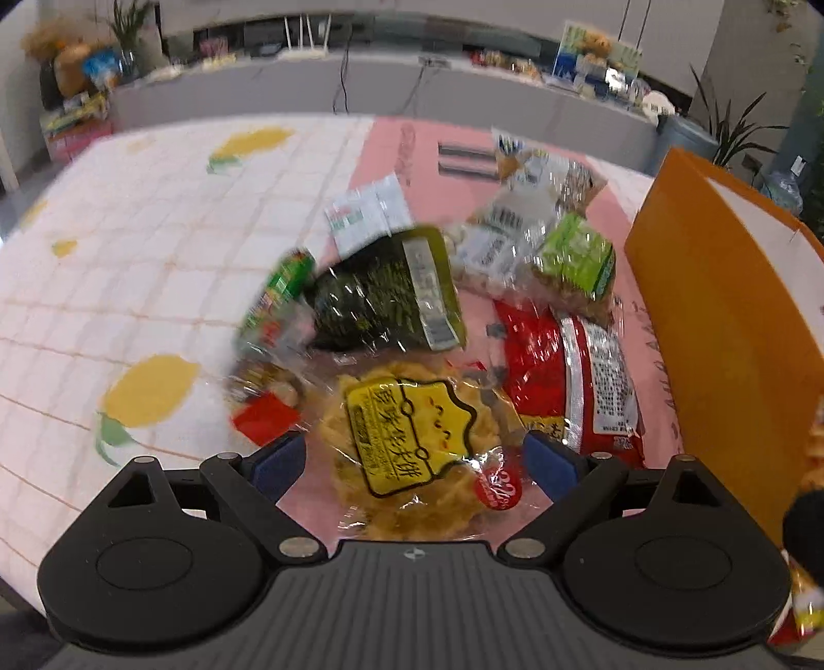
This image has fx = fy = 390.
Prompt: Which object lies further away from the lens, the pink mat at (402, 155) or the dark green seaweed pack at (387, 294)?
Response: The pink mat.

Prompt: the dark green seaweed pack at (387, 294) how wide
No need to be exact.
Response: 3 inches.

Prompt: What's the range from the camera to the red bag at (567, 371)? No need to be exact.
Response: 8 inches.

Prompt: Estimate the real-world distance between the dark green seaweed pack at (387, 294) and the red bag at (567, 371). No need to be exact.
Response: 4 inches.

